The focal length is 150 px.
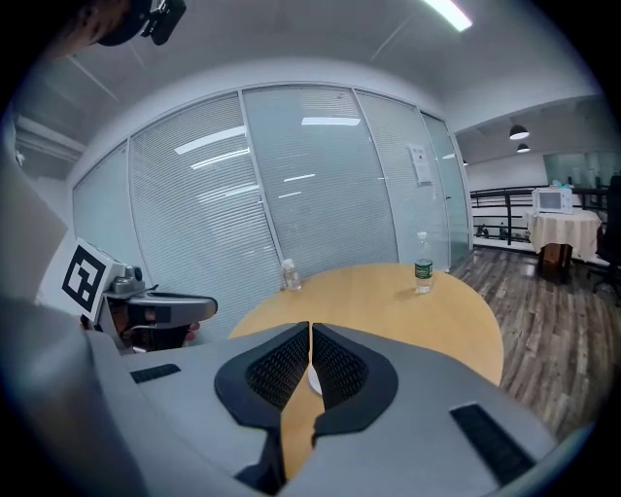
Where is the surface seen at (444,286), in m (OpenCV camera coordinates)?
(0.520, 0.146, 0.441)

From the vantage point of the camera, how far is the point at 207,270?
2.965 feet

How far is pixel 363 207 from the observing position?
117.8 centimetres

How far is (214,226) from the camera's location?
0.896 m

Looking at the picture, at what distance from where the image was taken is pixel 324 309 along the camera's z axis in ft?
1.876

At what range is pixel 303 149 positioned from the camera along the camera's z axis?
3.287 ft

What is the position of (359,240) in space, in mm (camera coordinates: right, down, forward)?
(406, -65, 1191)

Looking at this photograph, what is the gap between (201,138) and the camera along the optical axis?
794 millimetres

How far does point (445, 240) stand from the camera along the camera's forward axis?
1.582m

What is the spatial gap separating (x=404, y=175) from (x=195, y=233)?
1941 millimetres

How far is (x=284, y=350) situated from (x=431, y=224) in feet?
6.689

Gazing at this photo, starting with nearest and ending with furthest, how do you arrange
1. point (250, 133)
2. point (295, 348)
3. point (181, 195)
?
point (295, 348) → point (181, 195) → point (250, 133)

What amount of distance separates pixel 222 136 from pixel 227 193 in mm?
459

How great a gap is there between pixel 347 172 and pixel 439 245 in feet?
5.110

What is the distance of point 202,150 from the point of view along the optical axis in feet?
2.661

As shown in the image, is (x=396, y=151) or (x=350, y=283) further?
(x=396, y=151)

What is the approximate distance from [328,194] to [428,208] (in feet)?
4.219

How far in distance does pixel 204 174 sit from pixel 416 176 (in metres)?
2.014

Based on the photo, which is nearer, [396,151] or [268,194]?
[268,194]

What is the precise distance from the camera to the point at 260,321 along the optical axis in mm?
597

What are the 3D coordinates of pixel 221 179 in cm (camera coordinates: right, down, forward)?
(-62.2, -48.2, 87.7)

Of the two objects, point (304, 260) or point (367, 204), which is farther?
point (367, 204)

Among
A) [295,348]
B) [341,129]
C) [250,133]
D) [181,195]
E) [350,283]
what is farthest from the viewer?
[341,129]
